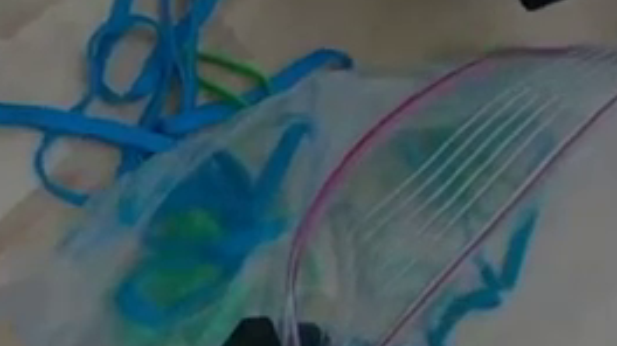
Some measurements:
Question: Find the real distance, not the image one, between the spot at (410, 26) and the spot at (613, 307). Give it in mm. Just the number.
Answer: 151

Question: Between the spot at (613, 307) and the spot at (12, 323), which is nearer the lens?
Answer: spot at (12, 323)

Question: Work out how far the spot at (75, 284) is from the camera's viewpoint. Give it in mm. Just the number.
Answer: 256

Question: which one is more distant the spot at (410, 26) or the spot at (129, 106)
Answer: spot at (410, 26)

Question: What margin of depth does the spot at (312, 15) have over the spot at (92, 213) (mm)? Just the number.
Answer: 41

